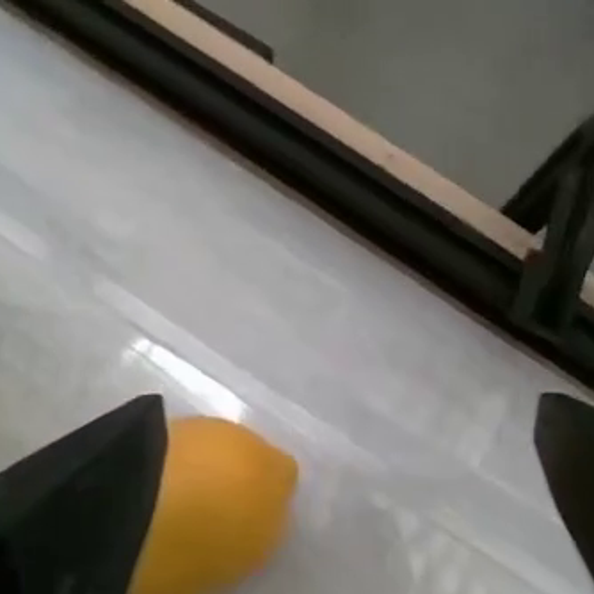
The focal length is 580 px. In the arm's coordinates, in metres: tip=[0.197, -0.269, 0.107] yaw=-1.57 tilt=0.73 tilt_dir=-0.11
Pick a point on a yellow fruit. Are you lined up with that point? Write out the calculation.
Yellow fruit: at (198, 507)
Spot straight below the gripper: (303, 470)
Error right in the image ≈ -0.032 m
Error up in the image ≈ -0.013 m
Image right, in the arm's axes = (cos(yaw), sin(yaw)) = (cos(-1.57), sin(-1.57)) = (0.001, -1.000)
Image up, in the arm's axes = (-sin(yaw), cos(yaw)) = (1.000, 0.001)
Move = error right · image right + error up · image up = -0.032 · (0.001, -1.000) + (-0.013) · (1.000, 0.001) = (-0.013, 0.032) m
Goal = tip + move = (0.197, -0.269) + (-0.013, 0.032) = (0.184, -0.237) m
Distance to move = √((-0.013)² + 0.032²) = 0.035 m
Lined up (within 0.02 m)? 0.035 ≥ 0.02, so no
